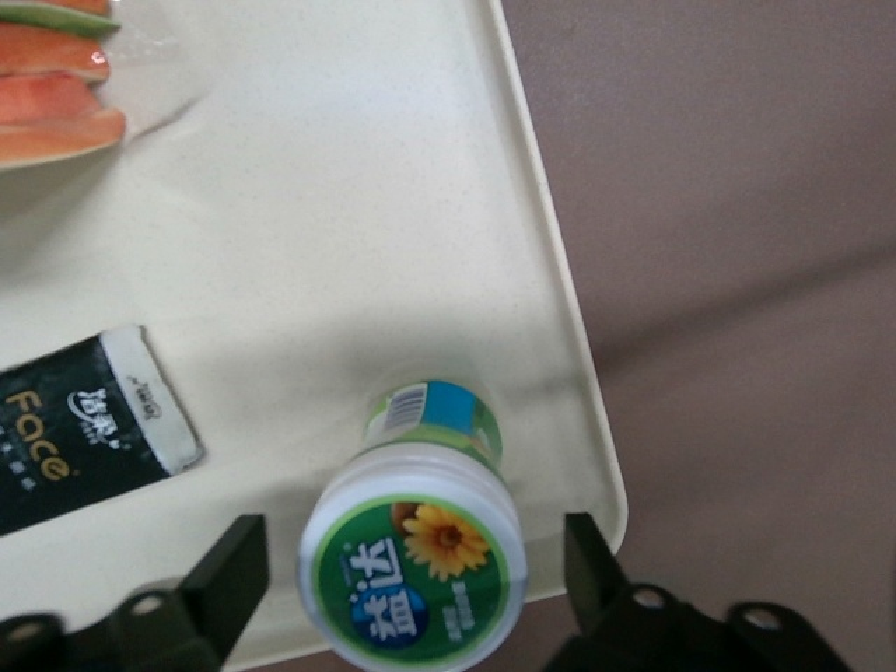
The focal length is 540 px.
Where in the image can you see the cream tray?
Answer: (x=350, y=210)
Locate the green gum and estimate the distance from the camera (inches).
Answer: (x=413, y=560), 4.7 inches
